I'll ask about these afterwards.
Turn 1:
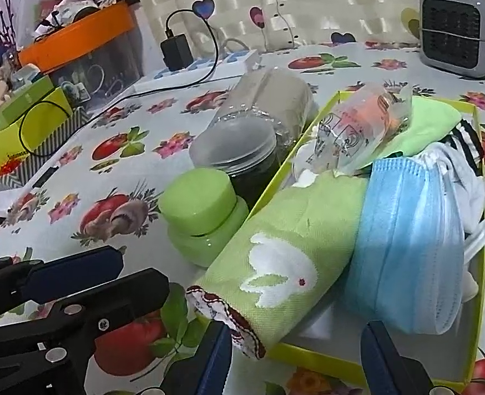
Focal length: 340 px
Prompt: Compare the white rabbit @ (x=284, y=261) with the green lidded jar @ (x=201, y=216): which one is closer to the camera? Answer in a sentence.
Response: Of the white rabbit @ (x=284, y=261) and the green lidded jar @ (x=201, y=216), the one in front from the camera's view is the white rabbit.

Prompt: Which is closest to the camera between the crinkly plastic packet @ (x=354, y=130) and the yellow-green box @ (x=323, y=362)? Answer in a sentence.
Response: In the comparison between the crinkly plastic packet @ (x=354, y=130) and the yellow-green box @ (x=323, y=362), the closer to the camera is the yellow-green box.

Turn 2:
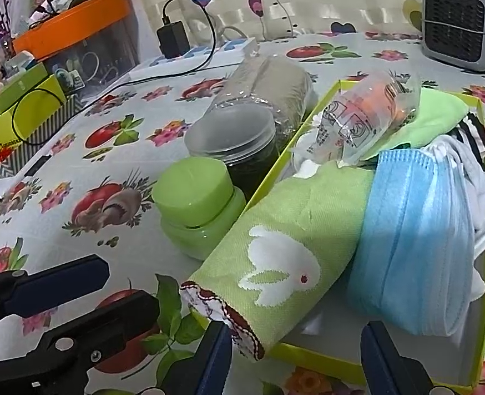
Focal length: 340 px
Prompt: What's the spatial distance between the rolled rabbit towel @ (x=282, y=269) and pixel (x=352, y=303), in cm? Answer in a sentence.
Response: Between the rolled rabbit towel @ (x=282, y=269) and pixel (x=352, y=303), the distance is 4.4 centimeters.

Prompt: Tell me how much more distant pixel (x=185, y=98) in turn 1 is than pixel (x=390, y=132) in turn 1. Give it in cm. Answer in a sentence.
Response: Measured from the camera, pixel (x=185, y=98) in turn 1 sits behind pixel (x=390, y=132) in turn 1 by 38.6 centimeters.

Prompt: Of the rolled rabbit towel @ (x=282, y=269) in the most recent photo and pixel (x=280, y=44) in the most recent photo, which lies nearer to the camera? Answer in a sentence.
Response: Of the rolled rabbit towel @ (x=282, y=269) in the most recent photo and pixel (x=280, y=44) in the most recent photo, the lower depth value goes to the rolled rabbit towel @ (x=282, y=269) in the most recent photo.

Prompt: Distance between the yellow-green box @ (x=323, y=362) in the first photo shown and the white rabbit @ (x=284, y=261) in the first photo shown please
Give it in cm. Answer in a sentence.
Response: The yellow-green box @ (x=323, y=362) in the first photo shown and the white rabbit @ (x=284, y=261) in the first photo shown are 5.8 centimeters apart.

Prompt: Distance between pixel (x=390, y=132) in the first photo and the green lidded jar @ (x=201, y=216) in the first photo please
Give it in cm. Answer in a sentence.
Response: Going straight from pixel (x=390, y=132) in the first photo to the green lidded jar @ (x=201, y=216) in the first photo covers 12.4 centimeters.

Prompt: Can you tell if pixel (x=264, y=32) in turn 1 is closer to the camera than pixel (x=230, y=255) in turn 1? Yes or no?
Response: No.

